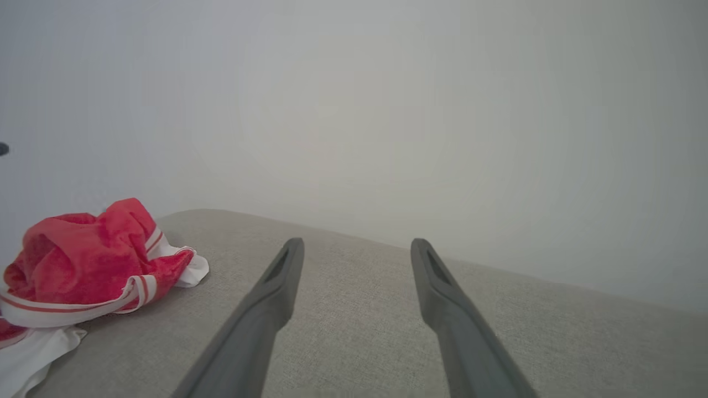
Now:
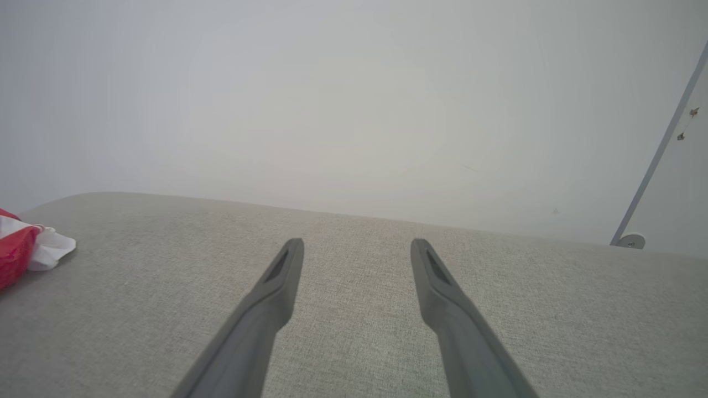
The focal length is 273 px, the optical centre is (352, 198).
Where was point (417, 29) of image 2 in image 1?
[537, 77]
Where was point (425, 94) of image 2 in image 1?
[539, 141]
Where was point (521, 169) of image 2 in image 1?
[648, 228]
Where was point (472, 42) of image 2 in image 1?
[600, 91]
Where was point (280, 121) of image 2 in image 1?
[379, 158]
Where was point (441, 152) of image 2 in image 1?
[552, 201]
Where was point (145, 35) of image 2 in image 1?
[268, 78]
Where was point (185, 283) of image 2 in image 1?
[313, 320]
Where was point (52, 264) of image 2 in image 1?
[194, 284]
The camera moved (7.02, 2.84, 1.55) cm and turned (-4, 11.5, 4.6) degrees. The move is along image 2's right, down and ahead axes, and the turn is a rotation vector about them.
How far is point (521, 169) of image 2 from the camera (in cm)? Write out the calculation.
Match in image 1: (648, 228)
Lens distortion: too large to triangulate
Depth by eye ≈ 42.9 cm
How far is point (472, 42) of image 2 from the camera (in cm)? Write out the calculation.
Match in image 1: (600, 91)
Lens distortion: too large to triangulate
Depth by eye ≈ 36.7 cm
